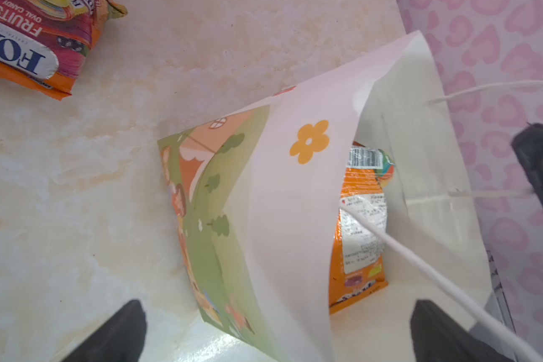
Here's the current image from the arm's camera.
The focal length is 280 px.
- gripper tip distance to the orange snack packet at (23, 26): 0.35 meters
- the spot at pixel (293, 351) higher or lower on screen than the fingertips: lower
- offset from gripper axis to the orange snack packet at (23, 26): 0.25 meters left, 0.07 meters up
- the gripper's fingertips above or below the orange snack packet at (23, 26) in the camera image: below
